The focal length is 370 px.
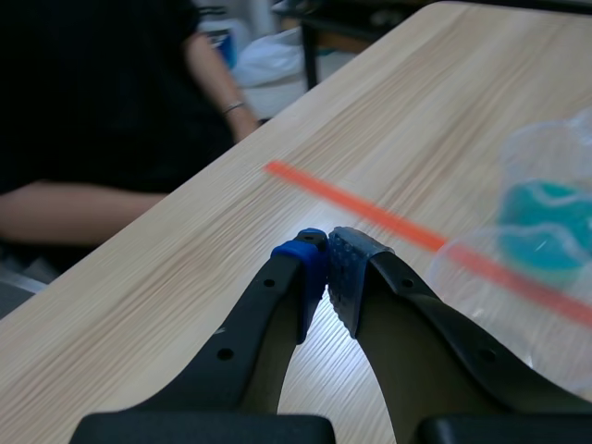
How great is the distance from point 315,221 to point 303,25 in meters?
1.155

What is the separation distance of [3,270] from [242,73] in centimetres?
165.9

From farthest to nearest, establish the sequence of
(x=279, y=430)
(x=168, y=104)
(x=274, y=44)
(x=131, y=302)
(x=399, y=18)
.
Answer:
(x=274, y=44) > (x=399, y=18) > (x=168, y=104) > (x=131, y=302) > (x=279, y=430)

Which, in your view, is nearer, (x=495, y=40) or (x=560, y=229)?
(x=560, y=229)

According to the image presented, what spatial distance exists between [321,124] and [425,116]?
0.131 metres

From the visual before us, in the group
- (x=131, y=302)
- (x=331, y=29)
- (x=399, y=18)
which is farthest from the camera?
(x=331, y=29)

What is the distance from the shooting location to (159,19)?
0.555 metres

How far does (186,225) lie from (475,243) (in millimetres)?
285

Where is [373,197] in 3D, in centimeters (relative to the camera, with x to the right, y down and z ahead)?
(7.7, -3.4, 37.6)

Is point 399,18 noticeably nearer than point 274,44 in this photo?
Yes

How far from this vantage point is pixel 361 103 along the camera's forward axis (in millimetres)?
493

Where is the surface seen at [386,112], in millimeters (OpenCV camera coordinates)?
(113, -153, 470)

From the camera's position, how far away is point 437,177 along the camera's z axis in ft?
1.249

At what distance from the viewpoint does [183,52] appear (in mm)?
651

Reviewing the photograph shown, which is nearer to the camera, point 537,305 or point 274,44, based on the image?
point 537,305

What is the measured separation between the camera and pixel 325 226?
0.359m

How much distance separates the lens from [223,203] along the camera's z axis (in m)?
0.401

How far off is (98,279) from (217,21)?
2.168 metres

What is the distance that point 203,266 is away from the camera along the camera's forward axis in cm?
34.7

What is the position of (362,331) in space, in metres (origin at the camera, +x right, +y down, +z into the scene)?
(0.018, 0.029, 0.105)

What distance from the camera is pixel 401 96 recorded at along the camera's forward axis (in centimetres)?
48.8

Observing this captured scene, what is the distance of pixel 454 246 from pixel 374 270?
10.05 inches

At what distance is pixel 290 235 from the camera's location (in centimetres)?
35.9
